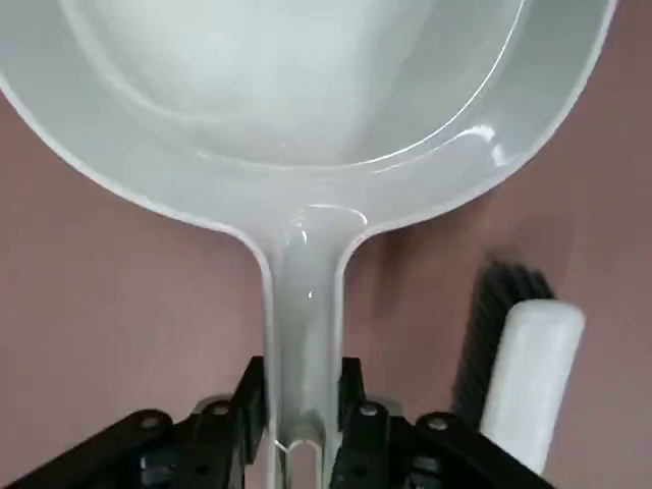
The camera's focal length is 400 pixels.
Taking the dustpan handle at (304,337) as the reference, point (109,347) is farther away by eleven centimetres.
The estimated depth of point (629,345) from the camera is twenty-five centimetres.
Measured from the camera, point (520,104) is fifteen centimetres away.
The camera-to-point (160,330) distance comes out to twenty-five centimetres.
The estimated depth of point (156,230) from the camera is twenty-three centimetres.
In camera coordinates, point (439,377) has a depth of twenty-six centimetres.
